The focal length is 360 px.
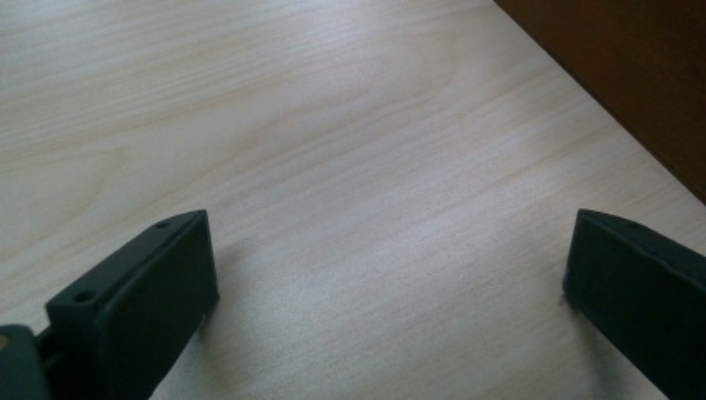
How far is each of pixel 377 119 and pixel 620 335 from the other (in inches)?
3.54

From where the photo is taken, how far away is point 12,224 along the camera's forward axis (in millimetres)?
110

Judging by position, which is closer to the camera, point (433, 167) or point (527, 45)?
point (433, 167)

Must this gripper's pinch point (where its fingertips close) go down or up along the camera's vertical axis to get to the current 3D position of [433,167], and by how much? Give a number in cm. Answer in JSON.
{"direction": "up", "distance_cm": 1.8}

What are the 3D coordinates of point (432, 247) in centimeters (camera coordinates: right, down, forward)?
(2.3, 1.4, 10.6)

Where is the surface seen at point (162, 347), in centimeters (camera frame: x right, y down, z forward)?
(-3.5, 2.7, 6.5)

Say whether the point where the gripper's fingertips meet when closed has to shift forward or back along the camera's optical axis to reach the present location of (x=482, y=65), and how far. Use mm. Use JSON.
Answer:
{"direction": "forward", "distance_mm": 23}

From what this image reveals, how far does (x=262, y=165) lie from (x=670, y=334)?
0.354ft

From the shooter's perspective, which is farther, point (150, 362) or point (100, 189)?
point (100, 189)

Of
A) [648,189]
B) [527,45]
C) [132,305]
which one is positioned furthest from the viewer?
[527,45]

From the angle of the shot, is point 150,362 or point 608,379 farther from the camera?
point 608,379

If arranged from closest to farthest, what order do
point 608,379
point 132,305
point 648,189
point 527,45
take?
point 132,305 → point 608,379 → point 648,189 → point 527,45

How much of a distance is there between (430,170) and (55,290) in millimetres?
116

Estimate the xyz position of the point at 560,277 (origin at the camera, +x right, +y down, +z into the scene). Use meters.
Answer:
(0.058, 0.022, 0.101)

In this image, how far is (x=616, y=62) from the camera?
0.117 metres

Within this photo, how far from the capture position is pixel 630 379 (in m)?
0.081

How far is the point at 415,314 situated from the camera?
0.098 m

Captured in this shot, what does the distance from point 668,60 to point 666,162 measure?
3.2 centimetres

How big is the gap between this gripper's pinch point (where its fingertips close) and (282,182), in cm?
3.5

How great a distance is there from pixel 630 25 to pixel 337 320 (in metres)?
0.124

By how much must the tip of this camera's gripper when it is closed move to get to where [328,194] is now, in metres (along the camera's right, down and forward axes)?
(-0.017, -0.009, 0.000)

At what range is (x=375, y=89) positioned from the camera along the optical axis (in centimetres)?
13.2

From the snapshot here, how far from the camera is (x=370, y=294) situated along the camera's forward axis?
10.1 cm

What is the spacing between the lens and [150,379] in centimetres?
6.2

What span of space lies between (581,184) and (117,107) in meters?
0.161

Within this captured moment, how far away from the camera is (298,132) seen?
0.407ft

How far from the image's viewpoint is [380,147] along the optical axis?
121mm
